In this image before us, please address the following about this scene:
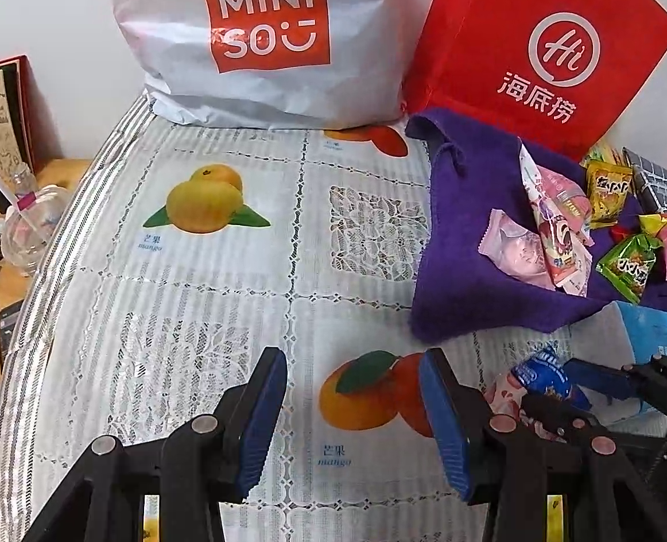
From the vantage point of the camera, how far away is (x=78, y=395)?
14.9cm

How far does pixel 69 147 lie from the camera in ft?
1.484

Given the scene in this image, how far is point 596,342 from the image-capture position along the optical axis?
20.9 cm

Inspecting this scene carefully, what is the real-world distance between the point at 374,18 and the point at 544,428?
290 mm

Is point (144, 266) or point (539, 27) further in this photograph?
point (539, 27)

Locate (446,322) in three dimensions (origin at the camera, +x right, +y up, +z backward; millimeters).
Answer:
(70, -33, -211)

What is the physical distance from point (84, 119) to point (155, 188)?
1.193 ft

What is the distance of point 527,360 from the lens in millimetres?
206

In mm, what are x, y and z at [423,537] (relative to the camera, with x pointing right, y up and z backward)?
(46, -144, -146)

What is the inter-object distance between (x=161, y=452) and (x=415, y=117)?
32.2 centimetres

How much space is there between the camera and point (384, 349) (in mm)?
205

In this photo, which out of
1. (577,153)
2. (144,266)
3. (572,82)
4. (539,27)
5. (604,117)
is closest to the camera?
(144,266)

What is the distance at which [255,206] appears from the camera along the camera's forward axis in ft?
0.796

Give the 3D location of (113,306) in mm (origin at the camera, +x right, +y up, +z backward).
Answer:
(-132, -21, -182)

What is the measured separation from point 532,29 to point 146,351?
39.3 cm

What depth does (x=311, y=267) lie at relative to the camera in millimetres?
225

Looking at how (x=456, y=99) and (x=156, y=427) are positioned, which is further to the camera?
(x=456, y=99)

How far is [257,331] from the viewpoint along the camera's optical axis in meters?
0.195

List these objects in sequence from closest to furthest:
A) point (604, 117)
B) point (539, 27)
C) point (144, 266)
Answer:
point (144, 266), point (539, 27), point (604, 117)

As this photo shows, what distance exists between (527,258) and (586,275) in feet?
0.258

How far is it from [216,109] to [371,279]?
0.195m

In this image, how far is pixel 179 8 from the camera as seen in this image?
0.190 metres

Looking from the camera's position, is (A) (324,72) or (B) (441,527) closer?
(B) (441,527)
